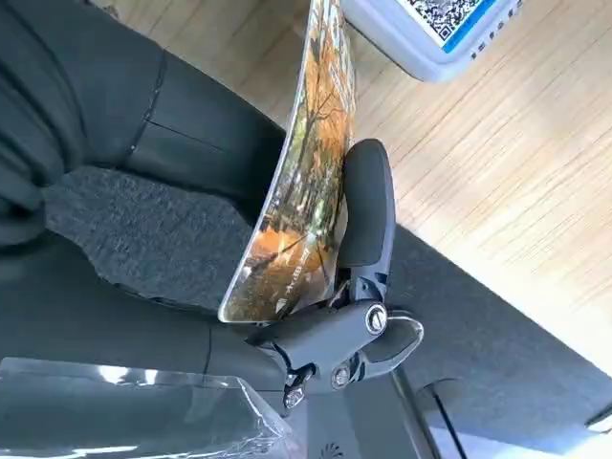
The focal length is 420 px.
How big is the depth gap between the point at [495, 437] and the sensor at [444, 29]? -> 244.4 centimetres
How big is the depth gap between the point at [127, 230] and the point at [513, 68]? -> 88.2 centimetres
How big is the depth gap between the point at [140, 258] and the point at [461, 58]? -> 97.8 centimetres
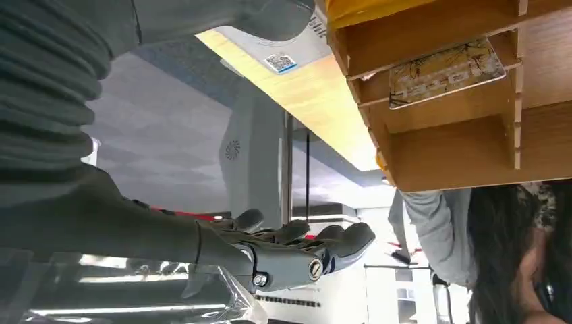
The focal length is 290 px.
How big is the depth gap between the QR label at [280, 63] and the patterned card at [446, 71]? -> 11.0 centimetres
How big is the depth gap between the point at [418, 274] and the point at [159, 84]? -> 255.7 centimetres
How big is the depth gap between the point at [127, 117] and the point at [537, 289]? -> 141.4 centimetres
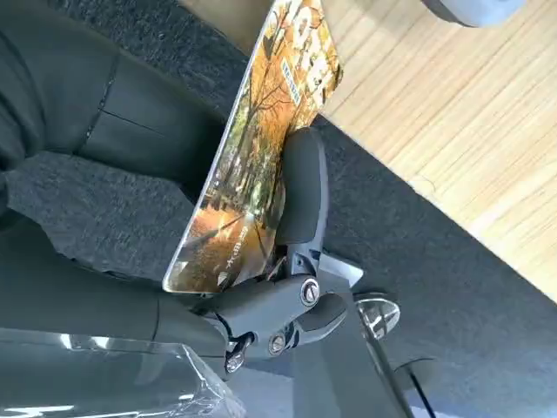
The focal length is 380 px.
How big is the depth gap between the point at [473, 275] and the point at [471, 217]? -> 133.6 centimetres
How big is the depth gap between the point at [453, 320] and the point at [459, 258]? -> 27.3 centimetres
